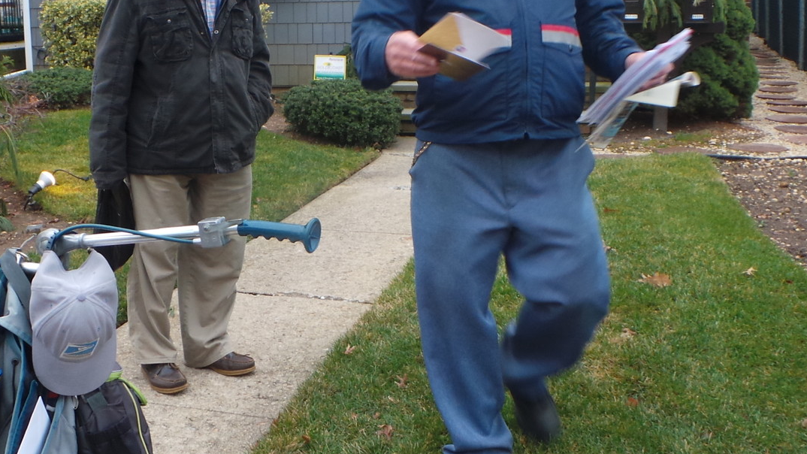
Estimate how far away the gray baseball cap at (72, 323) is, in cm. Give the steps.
Edge pixels: (89, 254), (87, 393)
Actual size ~ 28.5 cm
Size in pixels = sqrt((89 - 87)**2 + (393 - 254)**2) = 139 px
Focal length ~ 1070 px
Distance = focal length * actual size / size in pixels = 1070 * 28.5 / 139 = 219.4 cm
